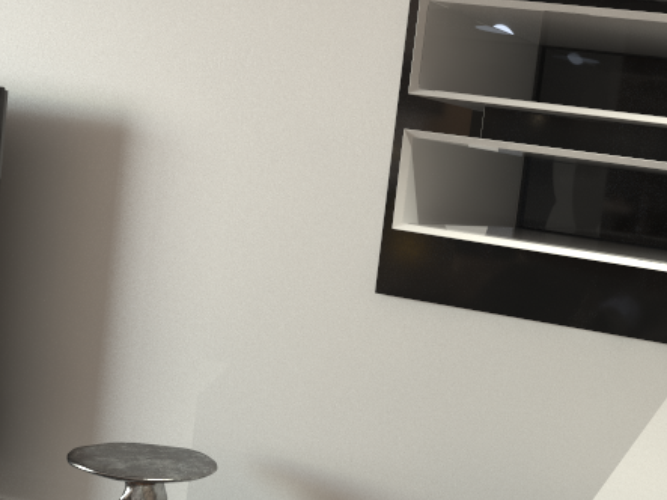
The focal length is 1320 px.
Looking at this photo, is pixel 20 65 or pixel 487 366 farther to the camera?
pixel 20 65

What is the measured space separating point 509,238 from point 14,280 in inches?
40.0

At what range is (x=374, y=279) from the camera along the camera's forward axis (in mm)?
2067

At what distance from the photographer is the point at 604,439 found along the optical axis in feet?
6.18

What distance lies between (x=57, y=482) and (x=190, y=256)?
1.57ft

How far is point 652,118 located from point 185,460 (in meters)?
0.89

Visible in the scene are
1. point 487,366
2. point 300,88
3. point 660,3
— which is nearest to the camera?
point 660,3

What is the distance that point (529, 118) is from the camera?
179cm

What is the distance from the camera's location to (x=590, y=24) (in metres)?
1.77

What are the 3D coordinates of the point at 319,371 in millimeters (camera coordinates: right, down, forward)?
(-20, 192, 2114)

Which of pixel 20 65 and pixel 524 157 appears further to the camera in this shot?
pixel 20 65

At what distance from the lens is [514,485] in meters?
1.95

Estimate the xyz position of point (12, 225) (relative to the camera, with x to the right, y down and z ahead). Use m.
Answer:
(-0.54, -0.04, 2.41)

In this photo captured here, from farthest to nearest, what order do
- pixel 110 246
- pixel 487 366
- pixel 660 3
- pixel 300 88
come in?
pixel 110 246 → pixel 300 88 → pixel 487 366 → pixel 660 3

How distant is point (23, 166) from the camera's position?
94.3 inches

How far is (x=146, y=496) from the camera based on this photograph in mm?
2008

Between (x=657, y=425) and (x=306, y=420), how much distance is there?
1.89ft

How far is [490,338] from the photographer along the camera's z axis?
6.47ft

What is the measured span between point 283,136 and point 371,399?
438 millimetres

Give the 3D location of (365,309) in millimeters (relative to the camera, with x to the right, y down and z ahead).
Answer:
(50, 93, 2075)

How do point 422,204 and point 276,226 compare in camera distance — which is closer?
point 422,204

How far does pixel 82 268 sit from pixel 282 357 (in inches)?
16.2

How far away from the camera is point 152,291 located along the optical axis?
89.3 inches
